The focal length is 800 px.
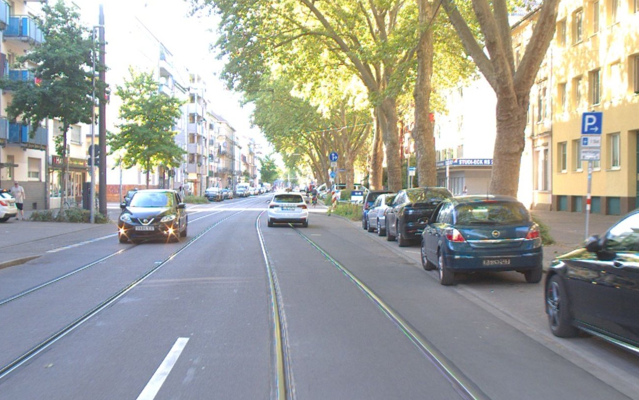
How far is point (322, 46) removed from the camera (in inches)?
2053

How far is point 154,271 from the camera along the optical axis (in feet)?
51.4

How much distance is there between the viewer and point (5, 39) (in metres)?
43.2

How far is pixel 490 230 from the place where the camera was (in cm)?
1304

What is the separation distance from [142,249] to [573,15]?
33.6 meters

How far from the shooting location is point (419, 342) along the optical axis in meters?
8.37

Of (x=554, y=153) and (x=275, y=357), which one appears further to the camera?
(x=554, y=153)

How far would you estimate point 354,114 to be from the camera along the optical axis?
7691cm

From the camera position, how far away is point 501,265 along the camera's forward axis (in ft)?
42.5

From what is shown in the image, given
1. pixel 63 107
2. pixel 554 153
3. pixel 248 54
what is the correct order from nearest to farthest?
pixel 63 107, pixel 248 54, pixel 554 153

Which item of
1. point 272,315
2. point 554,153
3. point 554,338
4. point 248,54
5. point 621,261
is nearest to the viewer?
point 621,261

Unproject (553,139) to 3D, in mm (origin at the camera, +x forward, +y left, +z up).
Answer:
(49373, -14485, 3537)

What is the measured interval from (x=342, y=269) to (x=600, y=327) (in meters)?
8.60

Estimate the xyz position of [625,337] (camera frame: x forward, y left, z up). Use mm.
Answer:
(7428, -2837, -1216)

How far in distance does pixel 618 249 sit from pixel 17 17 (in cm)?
4392

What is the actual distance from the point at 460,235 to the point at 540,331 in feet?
13.6

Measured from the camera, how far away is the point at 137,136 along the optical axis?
5856 cm

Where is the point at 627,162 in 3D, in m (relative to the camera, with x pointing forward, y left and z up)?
(38.45, -14.84, 1.71)

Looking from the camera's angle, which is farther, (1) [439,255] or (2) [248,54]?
(2) [248,54]

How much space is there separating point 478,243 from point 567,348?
4.91 meters

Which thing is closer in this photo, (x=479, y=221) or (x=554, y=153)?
(x=479, y=221)

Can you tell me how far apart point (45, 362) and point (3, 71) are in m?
33.0

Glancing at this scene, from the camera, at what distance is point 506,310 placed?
10.6m
